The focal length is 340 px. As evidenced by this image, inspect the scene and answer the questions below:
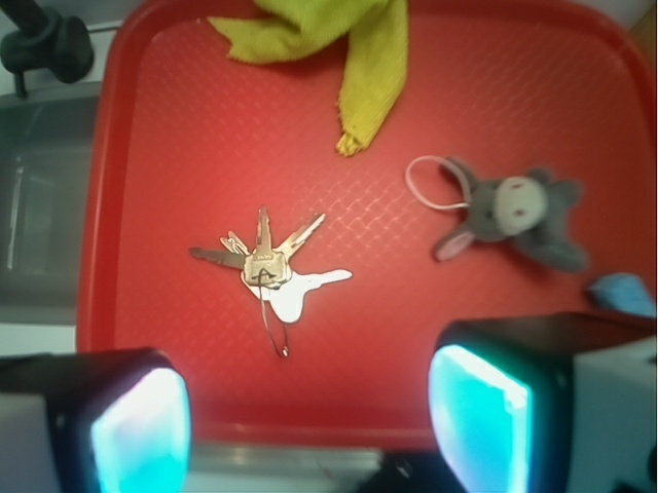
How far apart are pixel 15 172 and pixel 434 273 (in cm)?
30.0

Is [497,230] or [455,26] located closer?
[497,230]

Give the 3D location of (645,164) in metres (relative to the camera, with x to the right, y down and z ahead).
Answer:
(0.229, -0.060, 0.208)

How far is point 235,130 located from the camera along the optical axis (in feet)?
0.719

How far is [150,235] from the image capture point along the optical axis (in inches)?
8.36

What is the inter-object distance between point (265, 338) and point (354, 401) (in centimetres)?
6.3

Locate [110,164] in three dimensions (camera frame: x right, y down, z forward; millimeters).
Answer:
(-128, -55, 209)

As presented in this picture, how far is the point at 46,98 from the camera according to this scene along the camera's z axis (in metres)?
0.232

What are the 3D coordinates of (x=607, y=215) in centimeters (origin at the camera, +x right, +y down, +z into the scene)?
(19.1, -2.4, 20.4)

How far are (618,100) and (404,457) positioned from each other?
0.914 feet

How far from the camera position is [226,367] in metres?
0.200

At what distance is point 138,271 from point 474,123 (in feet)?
0.770

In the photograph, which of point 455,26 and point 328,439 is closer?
point 328,439

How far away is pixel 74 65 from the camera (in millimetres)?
220

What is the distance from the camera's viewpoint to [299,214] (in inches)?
8.29

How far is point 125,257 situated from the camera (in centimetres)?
21.1

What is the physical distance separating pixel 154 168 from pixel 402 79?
6.51 inches

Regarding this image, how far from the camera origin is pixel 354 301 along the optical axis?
0.664 ft

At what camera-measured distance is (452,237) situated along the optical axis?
193mm

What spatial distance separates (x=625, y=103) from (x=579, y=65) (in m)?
0.043
